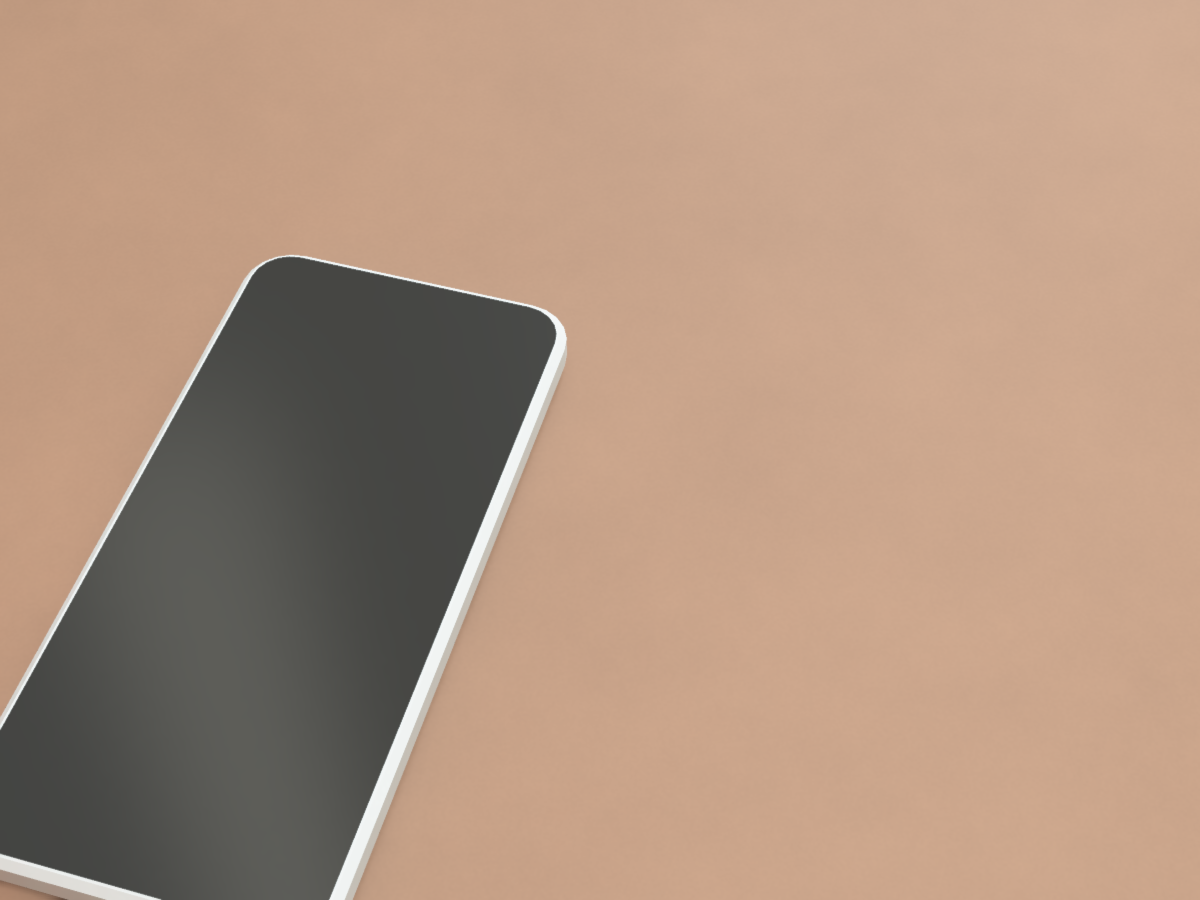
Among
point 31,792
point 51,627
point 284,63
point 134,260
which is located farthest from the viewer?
point 284,63

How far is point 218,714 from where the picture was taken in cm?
33.7

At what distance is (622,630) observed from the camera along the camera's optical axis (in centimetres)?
35.8

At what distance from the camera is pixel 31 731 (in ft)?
1.099

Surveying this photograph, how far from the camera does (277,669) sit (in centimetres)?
34.3

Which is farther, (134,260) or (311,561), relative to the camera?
(134,260)

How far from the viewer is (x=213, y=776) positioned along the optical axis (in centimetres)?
32.9

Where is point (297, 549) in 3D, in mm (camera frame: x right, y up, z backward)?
(-58, -19, -359)

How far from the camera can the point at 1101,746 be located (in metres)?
0.343

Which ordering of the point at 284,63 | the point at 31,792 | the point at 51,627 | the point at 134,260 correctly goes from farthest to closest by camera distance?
the point at 284,63 → the point at 134,260 → the point at 51,627 → the point at 31,792

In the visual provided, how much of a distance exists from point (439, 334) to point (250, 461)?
0.049 meters

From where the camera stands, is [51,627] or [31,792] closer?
[31,792]

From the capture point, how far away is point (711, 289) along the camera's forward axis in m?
0.412

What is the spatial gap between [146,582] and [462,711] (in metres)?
0.065

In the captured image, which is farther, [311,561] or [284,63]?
[284,63]

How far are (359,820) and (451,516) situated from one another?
0.216ft

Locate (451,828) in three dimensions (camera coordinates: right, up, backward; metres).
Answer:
(-0.026, -0.067, -0.332)

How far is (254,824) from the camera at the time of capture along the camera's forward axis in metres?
0.324

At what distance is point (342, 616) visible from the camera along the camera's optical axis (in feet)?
1.148

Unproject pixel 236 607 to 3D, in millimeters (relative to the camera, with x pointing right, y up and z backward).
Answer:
(-68, -29, -351)

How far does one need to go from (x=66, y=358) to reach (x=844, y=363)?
0.165m

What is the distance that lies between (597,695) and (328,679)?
0.050 meters

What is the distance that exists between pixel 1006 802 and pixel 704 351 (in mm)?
118
